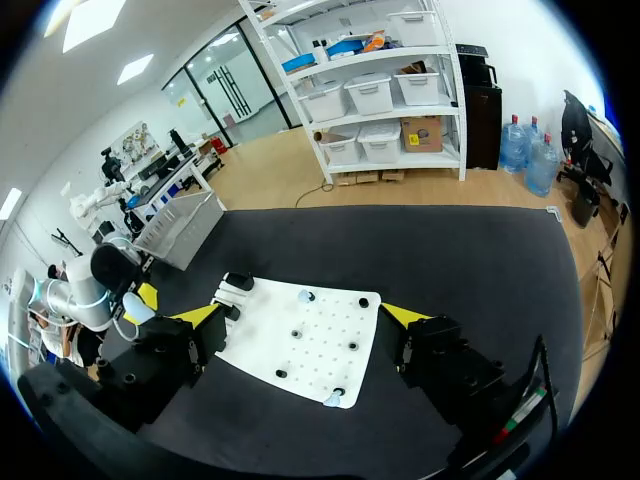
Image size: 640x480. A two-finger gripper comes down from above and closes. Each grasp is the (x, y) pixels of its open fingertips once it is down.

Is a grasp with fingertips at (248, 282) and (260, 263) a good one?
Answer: No

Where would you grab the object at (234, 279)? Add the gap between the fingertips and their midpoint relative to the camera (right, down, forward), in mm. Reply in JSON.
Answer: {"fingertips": [[240, 269], [246, 301]], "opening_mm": 78, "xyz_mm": [-115, 91, 359]}

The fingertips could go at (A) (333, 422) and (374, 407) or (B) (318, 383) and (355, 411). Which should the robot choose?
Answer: B

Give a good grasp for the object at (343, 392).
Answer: [[323, 390], [350, 403]]

